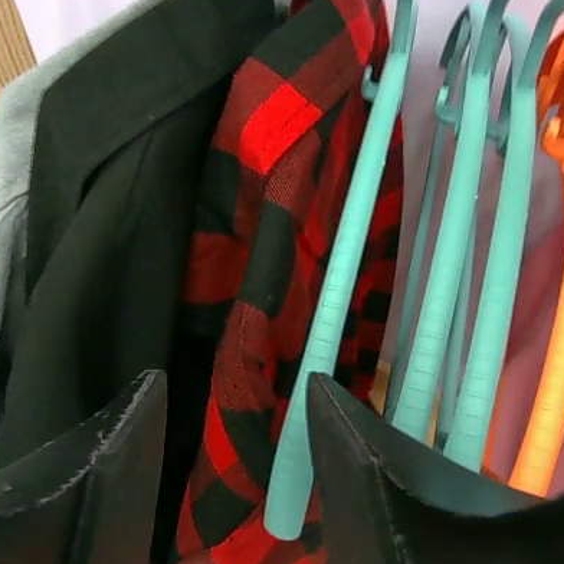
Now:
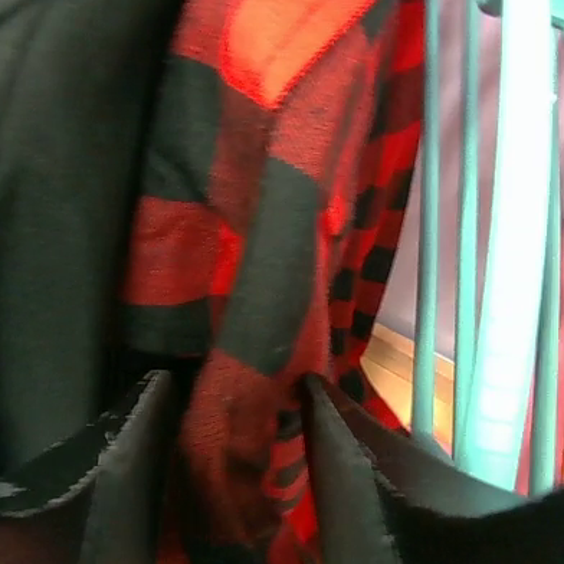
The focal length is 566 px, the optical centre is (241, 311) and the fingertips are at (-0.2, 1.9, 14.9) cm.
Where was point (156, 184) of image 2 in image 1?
[202, 224]
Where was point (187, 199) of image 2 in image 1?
[220, 232]
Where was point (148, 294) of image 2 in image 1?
[198, 295]
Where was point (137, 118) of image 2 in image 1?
[193, 186]
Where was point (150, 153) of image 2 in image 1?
[198, 205]
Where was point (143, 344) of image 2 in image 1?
[194, 330]
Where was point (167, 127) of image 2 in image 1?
[208, 189]
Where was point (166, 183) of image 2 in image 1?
[208, 223]
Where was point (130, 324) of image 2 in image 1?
[187, 316]
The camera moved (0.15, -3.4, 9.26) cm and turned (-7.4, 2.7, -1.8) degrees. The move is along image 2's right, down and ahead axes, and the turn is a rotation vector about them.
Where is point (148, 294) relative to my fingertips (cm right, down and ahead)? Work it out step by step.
Match in image 1: (198, 295)
Lens distortion: small
Corrected for the turn = (198, 295) rotated by (7.4, -2.7, 1.8) degrees = (172, 219)
Parallax in y = 219 - 294 = -75 px
Pixels from centre = 219 - 311 = -92 px
Depth = (focal length · move down - pixels from centre · move ahead) / parallax = (566 · (-3.4) - (-92) · 9.26) / (-75) = (-1924.4 - (-851.92)) / (-75) = -1072.48 / (-75) = 14.3 cm
Right of the camera = (x - centre x) · depth / focal length = (148 - 241) · 14.3 / 566 = -2.3 cm
Down from the camera = (y - centre y) · depth / focal length = (294 - 311) · 14.3 / 566 = -0.4 cm
Offset = (right, down, depth) - fingertips = (-2.3, -0.4, 14.3) - (-0.2, 1.9, 14.9) = (-2.1, -2.3, -0.6) cm
Is that point where the fingertips would close? no
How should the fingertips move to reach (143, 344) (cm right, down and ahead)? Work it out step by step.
Match in image 1: (194, 330)
Lens distortion: small
Corrected for the turn = (194, 330) rotated by (7.4, -2.7, 1.8) degrees = (167, 255)
Parallax in y = 255 - 344 = -89 px
Pixels from centre = 255 - 311 = -56 px
Depth = (focal length · move down - pixels from centre · move ahead) / parallax = (566 · (-3.4) - (-56) · 9.26) / (-89) = (-1924.4 - (-518.56)) / (-89) = -1405.84 / (-89) = 15.8 cm
Right of the camera = (x - centre x) · depth / focal length = (143 - 241) · 15.8 / 566 = -2.7 cm
Down from the camera = (y - centre y) · depth / focal length = (344 - 311) · 15.8 / 566 = 0.9 cm
Offset = (right, down, depth) - fingertips = (-2.7, 0.9, 15.8) - (-0.2, 1.9, 14.9) = (-2.5, -1.0, 0.9) cm
Is that point where the fingertips would close? maybe
